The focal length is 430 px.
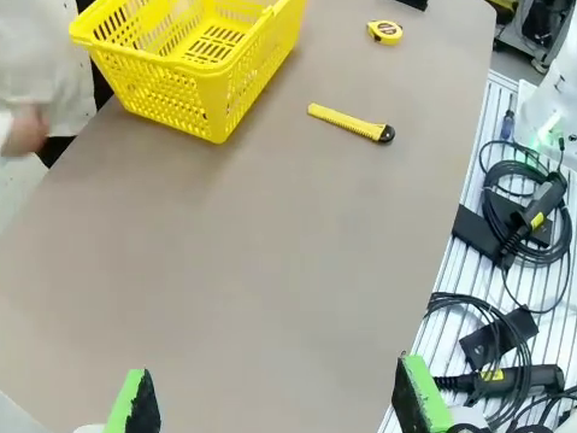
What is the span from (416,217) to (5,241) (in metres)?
0.61

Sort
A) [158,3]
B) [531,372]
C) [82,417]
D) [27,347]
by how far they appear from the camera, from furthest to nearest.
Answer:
[158,3], [531,372], [27,347], [82,417]

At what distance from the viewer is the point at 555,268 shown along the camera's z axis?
0.74 metres

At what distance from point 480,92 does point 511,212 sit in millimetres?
237

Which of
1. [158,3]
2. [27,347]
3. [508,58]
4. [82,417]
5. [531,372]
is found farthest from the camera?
[508,58]

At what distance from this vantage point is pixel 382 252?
1.889 ft

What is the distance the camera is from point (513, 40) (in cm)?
204.9

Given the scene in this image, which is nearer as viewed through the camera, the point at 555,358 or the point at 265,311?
the point at 265,311

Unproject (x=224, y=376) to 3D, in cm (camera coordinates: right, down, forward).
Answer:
(-7.5, 18.9, 48.5)

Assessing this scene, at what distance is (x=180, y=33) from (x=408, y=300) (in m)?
0.60

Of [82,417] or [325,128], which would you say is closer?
[82,417]

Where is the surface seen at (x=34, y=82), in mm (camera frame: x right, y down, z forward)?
(-422, -234, 623)

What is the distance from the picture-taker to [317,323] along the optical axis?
20.63 inches

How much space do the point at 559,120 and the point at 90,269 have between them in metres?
0.95

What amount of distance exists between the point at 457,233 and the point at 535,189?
0.820 feet

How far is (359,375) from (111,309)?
1.064ft

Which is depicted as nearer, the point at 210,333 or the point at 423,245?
the point at 210,333

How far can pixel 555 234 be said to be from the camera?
2.510ft

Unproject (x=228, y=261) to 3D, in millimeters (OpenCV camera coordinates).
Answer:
(-78, 58, 559)

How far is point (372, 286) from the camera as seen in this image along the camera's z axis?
21.70 inches

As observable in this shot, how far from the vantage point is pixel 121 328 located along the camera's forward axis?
0.51 metres

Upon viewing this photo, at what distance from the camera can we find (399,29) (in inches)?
31.23

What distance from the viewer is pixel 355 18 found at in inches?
32.74
